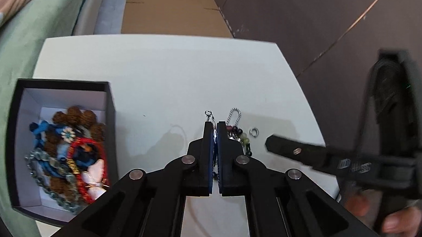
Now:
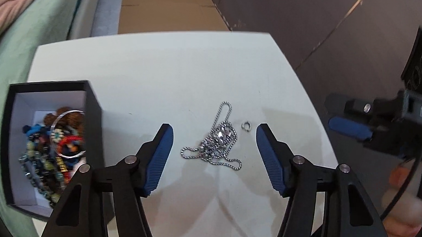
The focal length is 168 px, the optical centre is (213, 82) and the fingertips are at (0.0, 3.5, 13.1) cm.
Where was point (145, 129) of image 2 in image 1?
[158, 130]
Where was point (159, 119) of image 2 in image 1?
[170, 121]
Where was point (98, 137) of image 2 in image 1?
[112, 138]
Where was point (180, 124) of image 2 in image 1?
[191, 127]
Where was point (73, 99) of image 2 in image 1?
[86, 99]
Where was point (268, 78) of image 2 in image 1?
[274, 87]
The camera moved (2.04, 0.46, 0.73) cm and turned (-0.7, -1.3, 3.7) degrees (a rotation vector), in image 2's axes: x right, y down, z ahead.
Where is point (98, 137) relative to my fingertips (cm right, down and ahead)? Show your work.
Same point in image 1: (112, 138)
Lens distortion: too large to triangulate
Estimated depth ≈ 12.0 cm
Right of the camera ≈ -10.5 cm
Down from the camera ≈ 4.9 cm
Offset = (right, down, depth) - fingertips = (-10.5, 4.9, 12.0) - (0.0, 3.5, 13.1) = (-10.5, 1.4, -1.1) cm
Would closing now pinch that exact spot? no
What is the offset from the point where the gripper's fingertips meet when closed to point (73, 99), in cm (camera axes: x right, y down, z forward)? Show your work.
Same point in image 1: (86, 99)
Lens distortion: too large to triangulate
Estimated depth ≈ 11.2 cm
Right of the camera ≈ -12.6 cm
Down from the camera ≈ 1.5 cm
Offset = (right, down, depth) - fingertips = (-12.6, 1.5, 11.2) - (0.0, 3.5, 13.1) = (-12.6, -2.0, -1.9) cm
Would closing now pinch that exact spot? no
